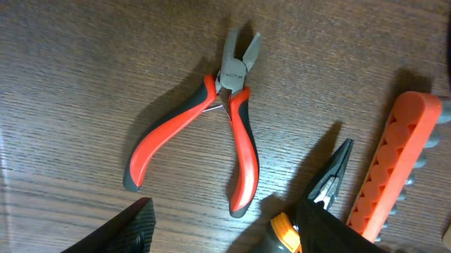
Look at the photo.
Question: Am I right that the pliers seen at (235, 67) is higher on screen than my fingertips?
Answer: yes

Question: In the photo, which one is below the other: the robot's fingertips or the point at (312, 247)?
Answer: the point at (312, 247)

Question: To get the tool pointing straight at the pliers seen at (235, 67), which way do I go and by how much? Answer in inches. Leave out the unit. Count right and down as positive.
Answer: (0.2, -2.0)

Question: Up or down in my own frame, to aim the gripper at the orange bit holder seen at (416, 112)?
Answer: up

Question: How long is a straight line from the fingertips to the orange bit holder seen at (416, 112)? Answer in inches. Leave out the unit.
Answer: 4.5

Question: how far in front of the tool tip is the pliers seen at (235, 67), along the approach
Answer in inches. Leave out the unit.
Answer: 1.7

